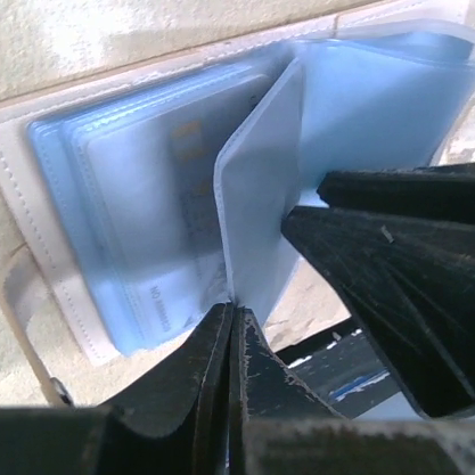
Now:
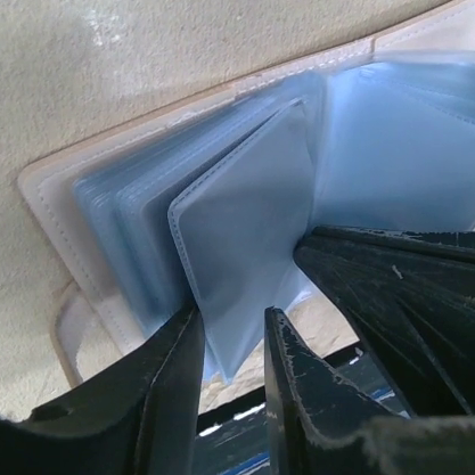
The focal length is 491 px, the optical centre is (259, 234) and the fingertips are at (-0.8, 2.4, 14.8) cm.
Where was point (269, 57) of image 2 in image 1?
[236, 25]
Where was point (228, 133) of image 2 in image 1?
[191, 92]
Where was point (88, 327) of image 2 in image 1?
[37, 299]
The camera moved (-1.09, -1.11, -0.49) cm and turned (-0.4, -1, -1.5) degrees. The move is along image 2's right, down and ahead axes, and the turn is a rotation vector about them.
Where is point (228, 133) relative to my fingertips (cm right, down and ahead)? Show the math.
Same point in image 1: (191, 92)
Lens distortion: small
Corrected for the turn = (191, 92) rotated by (0.4, 1, 1.5) degrees = (203, 87)
Disparity in y = 87 - 133 = -46 px
Pixels from centre = 87 - 234 = -147 px
Depth = (focal length × move down - pixels from centre × move ahead) / disparity = (491 × (-1.11) - (-147) × (-0.49)) / (-46) = (-545.01 - 72.03) / (-46) = -617.04 / (-46) = 13.4 cm
Right of the camera = (x - centre x) × depth / focal length = (228 - 259) × 13.4 / 491 = -0.8 cm
Down from the camera = (y - centre y) × depth / focal length = (133 - 234) × 13.4 / 491 = -2.8 cm
Offset = (right, down, depth) - fingertips = (-0.8, -2.8, 13.4) - (-0.8, 2.4, 14.8) = (0.0, -5.2, -1.4) cm
If I closed now, would that point be between the fingertips? no
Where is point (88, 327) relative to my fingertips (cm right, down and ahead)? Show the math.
Same point in image 1: (37, 299)
Lens distortion: small
Corrected for the turn = (37, 299) rotated by (0.4, 1, 1.5) degrees = (46, 289)
Disparity in x = 46 - 88 = -42 px
Pixels from centre = 46 - 259 = -213 px
Depth = (focal length × move right - pixels from centre × move ahead) / disparity = (491 × (-1.09) - (-213) × (-0.49)) / (-42) = (-535.19 - 104.37) / (-42) = -639.56 / (-42) = 15.2 cm
Right of the camera = (x - centre x) × depth / focal length = (88 - 259) × 15.2 / 491 = -5.3 cm
Down from the camera = (y - centre y) × depth / focal length = (327 - 234) × 15.2 / 491 = 2.9 cm
Offset = (right, down, depth) - fingertips = (-5.3, 2.9, 15.2) - (-0.8, 2.4, 14.8) = (-4.5, 0.5, 0.4) cm
If I closed now, would that point be between the fingertips? maybe
